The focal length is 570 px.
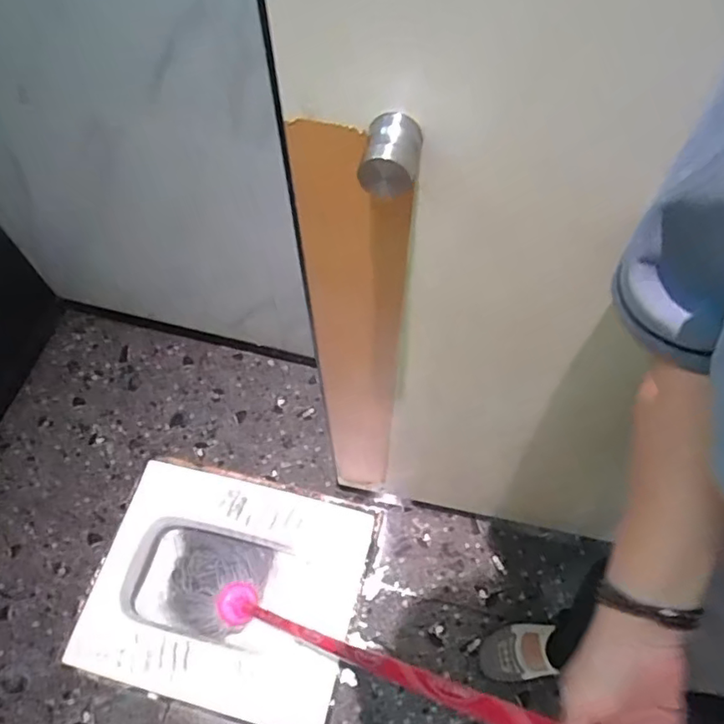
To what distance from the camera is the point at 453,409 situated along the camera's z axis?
748mm

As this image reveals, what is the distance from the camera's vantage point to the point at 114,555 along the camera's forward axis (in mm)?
1127

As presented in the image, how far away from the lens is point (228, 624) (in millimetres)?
1112

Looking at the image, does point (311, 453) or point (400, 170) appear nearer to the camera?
point (400, 170)

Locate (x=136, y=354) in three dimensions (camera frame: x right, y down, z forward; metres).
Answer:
(-0.525, -0.017, 1.339)

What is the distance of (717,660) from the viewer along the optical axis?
1.507ft

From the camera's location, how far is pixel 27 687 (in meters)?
1.021

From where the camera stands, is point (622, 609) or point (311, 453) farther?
point (311, 453)

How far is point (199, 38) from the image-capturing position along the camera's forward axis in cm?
64.9

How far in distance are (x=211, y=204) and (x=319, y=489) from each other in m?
0.603

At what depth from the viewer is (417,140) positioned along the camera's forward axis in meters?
0.403

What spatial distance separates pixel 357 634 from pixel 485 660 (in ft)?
0.769

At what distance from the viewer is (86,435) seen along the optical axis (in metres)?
1.235

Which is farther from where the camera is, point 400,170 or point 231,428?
point 231,428

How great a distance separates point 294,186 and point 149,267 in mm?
796

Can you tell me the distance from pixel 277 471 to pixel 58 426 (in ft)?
1.624

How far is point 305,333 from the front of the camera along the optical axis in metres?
1.191

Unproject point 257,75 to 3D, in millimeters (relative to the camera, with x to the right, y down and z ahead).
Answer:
(-130, -359, 719)

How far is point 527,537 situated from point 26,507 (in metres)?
1.011

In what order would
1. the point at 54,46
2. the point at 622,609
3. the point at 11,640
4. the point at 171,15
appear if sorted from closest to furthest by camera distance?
the point at 622,609
the point at 171,15
the point at 54,46
the point at 11,640

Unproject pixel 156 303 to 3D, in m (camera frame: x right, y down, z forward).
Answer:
(-0.452, -0.128, 1.265)

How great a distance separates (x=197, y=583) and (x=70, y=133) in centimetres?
85.0

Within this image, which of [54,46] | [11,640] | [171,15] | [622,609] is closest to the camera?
[622,609]
